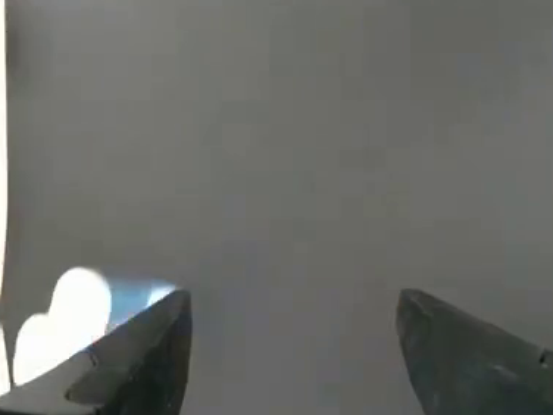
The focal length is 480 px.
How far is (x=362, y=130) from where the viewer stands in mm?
211

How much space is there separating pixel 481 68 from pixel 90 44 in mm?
225

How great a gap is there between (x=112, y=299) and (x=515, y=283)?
0.153 m

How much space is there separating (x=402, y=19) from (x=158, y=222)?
0.151m

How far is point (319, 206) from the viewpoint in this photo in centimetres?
21.3

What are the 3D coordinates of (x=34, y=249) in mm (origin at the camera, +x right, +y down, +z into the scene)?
(-150, 26, 284)

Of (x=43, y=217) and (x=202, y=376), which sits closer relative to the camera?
(x=202, y=376)

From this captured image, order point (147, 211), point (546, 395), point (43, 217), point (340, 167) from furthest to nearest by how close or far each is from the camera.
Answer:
point (43, 217) > point (147, 211) > point (340, 167) > point (546, 395)

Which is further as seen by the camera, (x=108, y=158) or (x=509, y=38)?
(x=108, y=158)

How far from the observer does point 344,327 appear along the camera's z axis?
198 mm

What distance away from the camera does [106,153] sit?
0.272 m

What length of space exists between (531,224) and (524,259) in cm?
1.3

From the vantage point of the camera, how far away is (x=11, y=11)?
1.099ft

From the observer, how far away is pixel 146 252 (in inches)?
9.75

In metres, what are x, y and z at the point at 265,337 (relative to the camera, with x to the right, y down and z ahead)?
(-0.005, 0.058, 0.212)

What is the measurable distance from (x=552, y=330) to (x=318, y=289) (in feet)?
0.284

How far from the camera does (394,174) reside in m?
0.201

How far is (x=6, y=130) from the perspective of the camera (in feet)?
1.031

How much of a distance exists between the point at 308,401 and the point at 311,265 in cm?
5.7

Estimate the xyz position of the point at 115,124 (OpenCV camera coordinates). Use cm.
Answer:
(-9.4, -4.8, 27.2)

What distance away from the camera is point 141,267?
0.247 m

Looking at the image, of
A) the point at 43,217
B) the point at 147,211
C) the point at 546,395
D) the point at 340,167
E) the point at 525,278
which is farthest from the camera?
the point at 43,217

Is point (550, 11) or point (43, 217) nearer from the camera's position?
point (550, 11)
